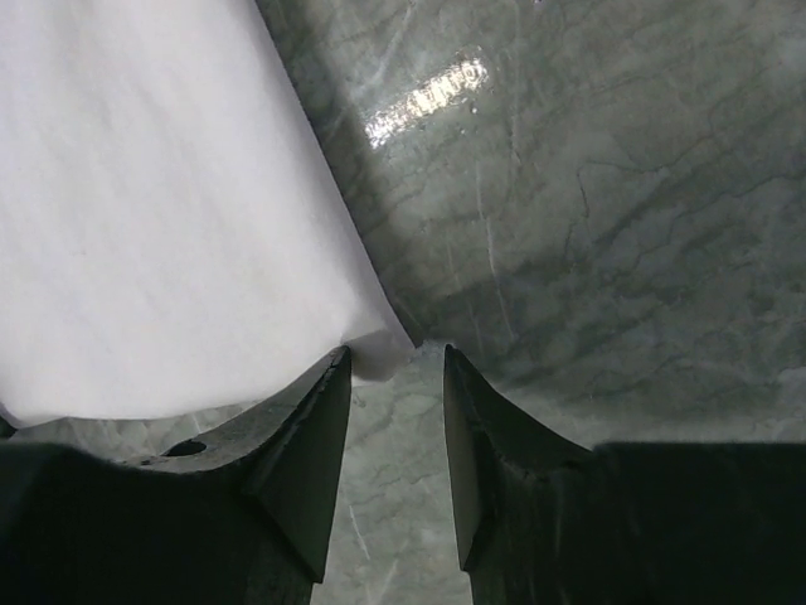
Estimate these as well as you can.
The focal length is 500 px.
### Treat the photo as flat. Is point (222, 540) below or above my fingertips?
below

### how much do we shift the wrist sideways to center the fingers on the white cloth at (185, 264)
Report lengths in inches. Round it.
left by 3 inches

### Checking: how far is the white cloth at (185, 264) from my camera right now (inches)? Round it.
6 inches

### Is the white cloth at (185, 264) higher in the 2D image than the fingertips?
yes

